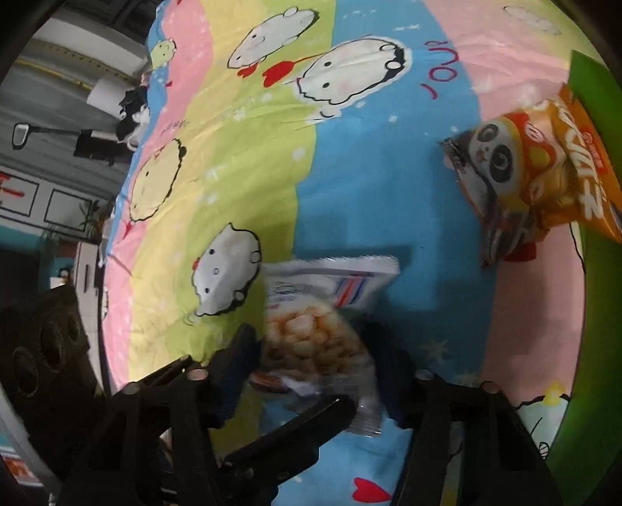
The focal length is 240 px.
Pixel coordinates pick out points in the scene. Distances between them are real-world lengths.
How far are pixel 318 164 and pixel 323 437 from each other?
5.92 inches

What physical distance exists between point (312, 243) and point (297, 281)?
37 mm

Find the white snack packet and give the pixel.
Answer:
(322, 311)

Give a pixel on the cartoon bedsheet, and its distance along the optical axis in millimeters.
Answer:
(349, 194), 133 millimeters

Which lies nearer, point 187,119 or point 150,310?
point 150,310

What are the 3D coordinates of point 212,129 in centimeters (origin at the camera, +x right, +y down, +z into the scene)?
(-11.0, -15.7, 22.6)

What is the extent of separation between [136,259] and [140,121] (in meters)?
0.441

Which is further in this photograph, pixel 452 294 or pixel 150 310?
pixel 150 310

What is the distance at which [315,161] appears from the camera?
0.150 meters

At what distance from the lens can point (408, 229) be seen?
0.114 meters

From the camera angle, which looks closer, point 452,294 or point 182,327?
point 452,294

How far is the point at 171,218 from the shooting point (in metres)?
0.231

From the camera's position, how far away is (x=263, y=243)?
0.159 meters

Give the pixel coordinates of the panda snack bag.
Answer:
(536, 171)

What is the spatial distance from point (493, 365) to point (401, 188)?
103 mm

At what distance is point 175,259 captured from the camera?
21.2 cm

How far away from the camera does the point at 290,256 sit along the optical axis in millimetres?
147

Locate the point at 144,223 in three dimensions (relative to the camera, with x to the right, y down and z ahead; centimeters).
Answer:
(-21.8, -5.7, 26.1)

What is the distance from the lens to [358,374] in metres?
0.087

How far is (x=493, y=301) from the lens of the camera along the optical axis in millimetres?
87
